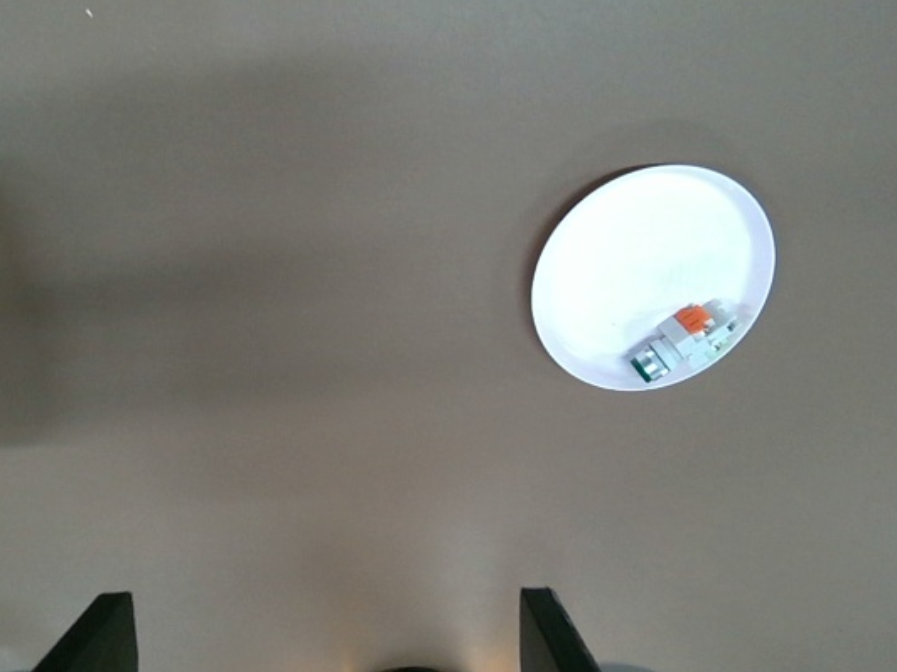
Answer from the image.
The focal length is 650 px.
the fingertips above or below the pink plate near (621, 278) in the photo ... Below.
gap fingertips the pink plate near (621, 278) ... 42.6 cm.
